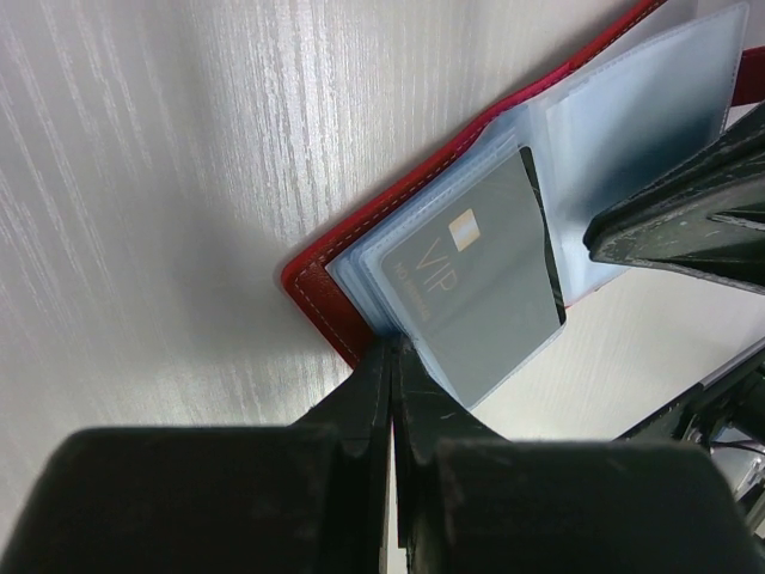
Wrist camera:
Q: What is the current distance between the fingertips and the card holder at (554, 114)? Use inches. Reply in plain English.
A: Straight-line range from the fingertips to the card holder at (554, 114): 3.3 inches.
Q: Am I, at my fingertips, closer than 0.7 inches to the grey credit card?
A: no
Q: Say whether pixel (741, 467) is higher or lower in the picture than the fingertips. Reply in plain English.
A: Pixel (741, 467) is lower in the picture.
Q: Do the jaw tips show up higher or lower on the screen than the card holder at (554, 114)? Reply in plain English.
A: In the picture, the jaw tips appear lower than the card holder at (554, 114).
